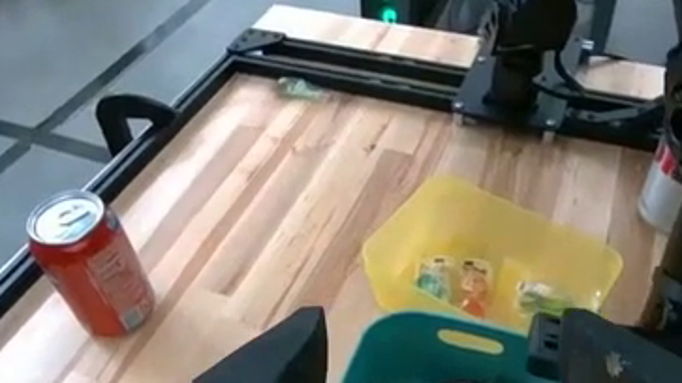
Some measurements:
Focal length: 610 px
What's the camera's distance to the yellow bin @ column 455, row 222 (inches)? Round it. It's roughly 23 in from the lens.
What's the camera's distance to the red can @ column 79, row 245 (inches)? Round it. It's roughly 17 in from the lens.
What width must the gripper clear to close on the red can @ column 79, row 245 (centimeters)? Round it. The red can @ column 79, row 245: about 6 cm.
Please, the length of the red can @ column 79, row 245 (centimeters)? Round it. 13 cm.
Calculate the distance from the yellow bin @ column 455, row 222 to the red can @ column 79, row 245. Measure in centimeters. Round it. Just about 32 cm.
